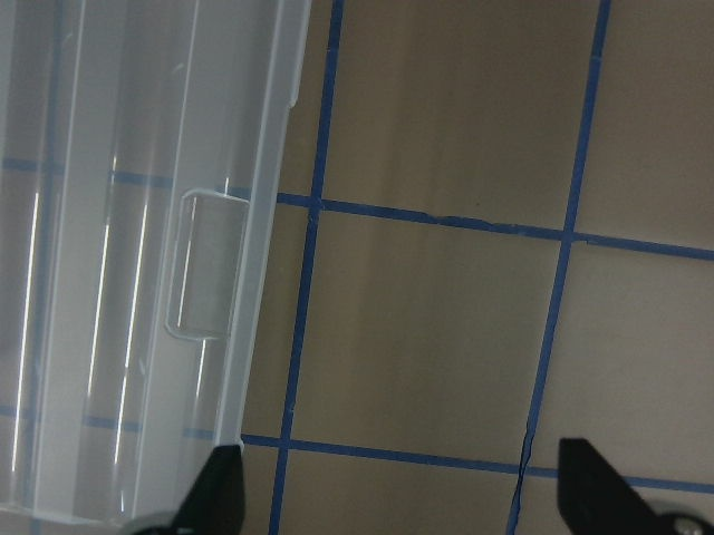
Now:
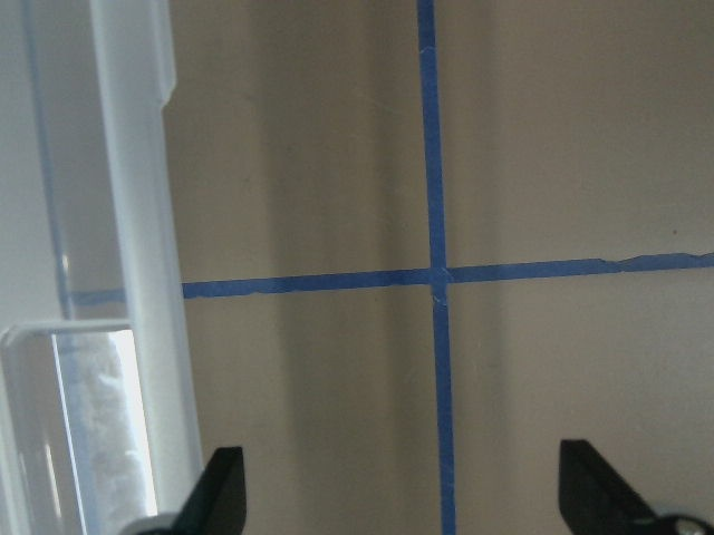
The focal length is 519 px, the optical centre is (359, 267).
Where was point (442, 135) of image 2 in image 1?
[333, 108]
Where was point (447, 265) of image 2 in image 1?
[322, 197]
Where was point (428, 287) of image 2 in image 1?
[307, 209]
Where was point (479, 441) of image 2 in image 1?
[324, 323]
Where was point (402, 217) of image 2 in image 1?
[297, 159]
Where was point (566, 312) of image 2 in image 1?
[397, 245]
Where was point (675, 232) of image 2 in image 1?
[478, 204]
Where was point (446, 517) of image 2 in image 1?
[294, 372]
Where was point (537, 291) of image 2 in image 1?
[379, 226]
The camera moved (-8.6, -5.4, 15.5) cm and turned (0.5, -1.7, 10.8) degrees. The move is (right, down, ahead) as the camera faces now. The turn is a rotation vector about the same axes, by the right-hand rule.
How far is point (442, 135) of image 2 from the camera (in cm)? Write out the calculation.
Same point in image 1: (333, 108)
Lens distortion: small
Corrected for the turn = (333, 108) rotated by (-0.5, 1.7, -10.8) degrees = (320, 119)
Shift in x = 320 - 442 = -122 px
Pixels from centre = 320 - 359 = -39 px
Depth = (focal length * move right - pixels from centre * move ahead) / shift = (519 * (-8.6) - (-39) * 15.5) / (-122) = (-4463.4 - (-604.5)) / (-122) = -3858.9 / (-122) = 31.6 cm
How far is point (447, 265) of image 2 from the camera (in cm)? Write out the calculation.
Same point in image 1: (322, 197)
Lens distortion: small
Corrected for the turn = (322, 197) rotated by (-0.5, 1.7, -10.8) degrees = (325, 208)
Shift in x = 325 - 447 = -122 px
Pixels from centre = 325 - 359 = -34 px
Depth = (focal length * move right - pixels from centre * move ahead) / shift = (519 * (-8.6) - (-34) * 15.5) / (-122) = (-4463.4 - (-527)) / (-122) = -3936.4 / (-122) = 32.3 cm
